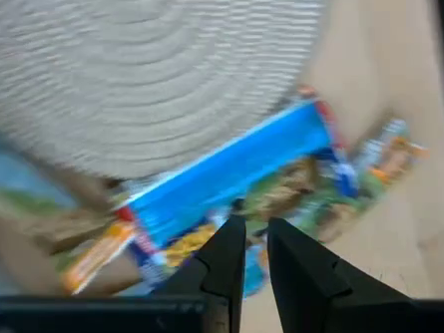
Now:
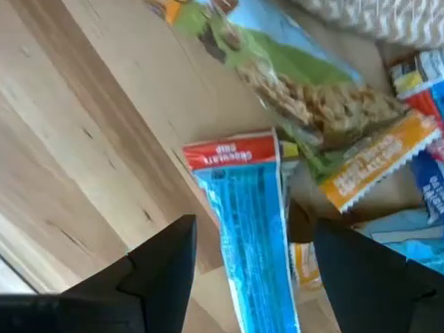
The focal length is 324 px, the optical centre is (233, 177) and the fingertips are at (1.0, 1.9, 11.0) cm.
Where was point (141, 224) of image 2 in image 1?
out of view
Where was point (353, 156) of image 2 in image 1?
[82, 252]
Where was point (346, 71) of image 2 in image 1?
[62, 200]
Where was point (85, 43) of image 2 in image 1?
out of view
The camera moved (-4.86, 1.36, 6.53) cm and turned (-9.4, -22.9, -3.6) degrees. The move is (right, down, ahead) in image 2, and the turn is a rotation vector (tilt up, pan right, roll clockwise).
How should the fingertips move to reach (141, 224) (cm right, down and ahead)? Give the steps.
Match in image 1: out of view, so can't triangulate
Estimated depth ≈ 15.2 cm
Right of the camera = (x - centre x) * depth / focal length = (141 - 233) * 15.2 / 324 = -4.3 cm
Down from the camera = (y - centre y) * depth / focal length = (224 - 177) * 15.2 / 324 = 2.2 cm
Offset = (right, down, depth) - fingertips = (-4.3, 2.2, 15.2) - (1.0, 1.9, 11.0) = (-5.3, 0.3, 4.2) cm
If I closed now, would that point be between the fingertips? no
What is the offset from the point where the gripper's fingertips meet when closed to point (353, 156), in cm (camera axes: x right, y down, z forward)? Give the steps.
Match in image 1: (82, 252)
Lens distortion: small
With the camera's turn undone = (82, 252) rotated by (9.4, 22.9, 3.6) degrees = (221, 188)
Disparity in x = 221 - 353 = -132 px
Pixels from centre = 221 - 233 = -12 px
Depth = (focal length * move right - pixels from centre * move ahead) / disparity = (324 * (-4.86) - (-12) * 6.53) / (-132) = (-1574.64 - (-78.36)) / (-132) = -1496.28 / (-132) = 11.3 cm
Right of the camera = (x - centre x) * depth / focal length = (353 - 233) * 11.3 / 324 = 4.2 cm
Down from the camera = (y - centre y) * depth / focal length = (156 - 177) * 11.3 / 324 = -0.7 cm
Offset = (right, down, depth) - fingertips = (4.2, -0.7, 11.3) - (1.0, 1.9, 11.0) = (3.2, -2.6, 0.3) cm
If I closed now, would that point be between the fingertips? no
